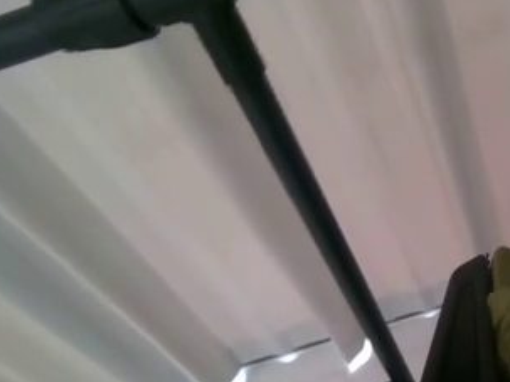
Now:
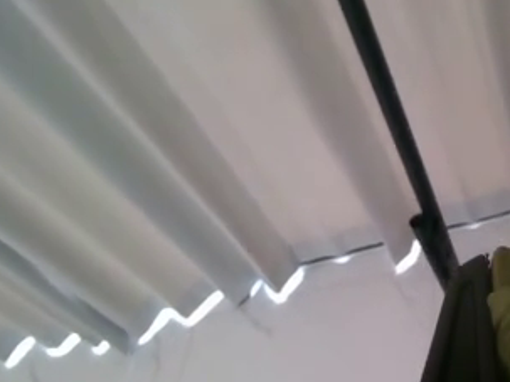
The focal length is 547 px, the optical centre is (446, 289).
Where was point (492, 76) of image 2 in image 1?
[444, 168]
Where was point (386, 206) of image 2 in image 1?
[330, 300]
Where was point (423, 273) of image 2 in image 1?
[377, 371]
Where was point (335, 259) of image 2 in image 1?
[281, 358]
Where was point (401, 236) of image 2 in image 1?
[349, 331]
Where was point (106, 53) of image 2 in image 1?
[1, 159]
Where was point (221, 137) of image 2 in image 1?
[144, 239]
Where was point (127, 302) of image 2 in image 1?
out of view
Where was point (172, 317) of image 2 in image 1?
out of view
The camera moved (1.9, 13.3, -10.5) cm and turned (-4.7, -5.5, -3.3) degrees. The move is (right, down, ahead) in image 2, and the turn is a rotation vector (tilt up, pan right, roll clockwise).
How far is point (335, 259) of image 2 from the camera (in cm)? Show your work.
Same point in image 1: (281, 358)
Lens distortion: small
Corrected for the turn = (281, 358) rotated by (4.7, 5.5, 3.3) degrees = (335, 304)
Disparity in y = 304 − 259 = 45 px
Pixels from centre = 304 − 289 = 15 px
Depth = (focal length × move down − pixels from centre × move ahead) / disparity = (547 × 13.3 − 15 × (-10.5)) / 45 = (7275.1 − (-157.5)) / 45 = 7432.6 / 45 = 165.2 cm
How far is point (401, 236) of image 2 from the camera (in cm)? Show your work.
Same point in image 1: (349, 331)
Lens distortion: small
Corrected for the turn = (349, 331) rotated by (4.7, 5.5, 3.3) degrees = (402, 282)
Disparity in y = 282 − 236 = 46 px
Pixels from centre = 282 − 289 = -7 px
Depth = (focal length × move down − pixels from centre × move ahead) / disparity = (547 × 13.3 − (-7) × (-10.5)) / 46 = (7275.1 − 73.5) / 46 = 7201.6 / 46 = 156.6 cm
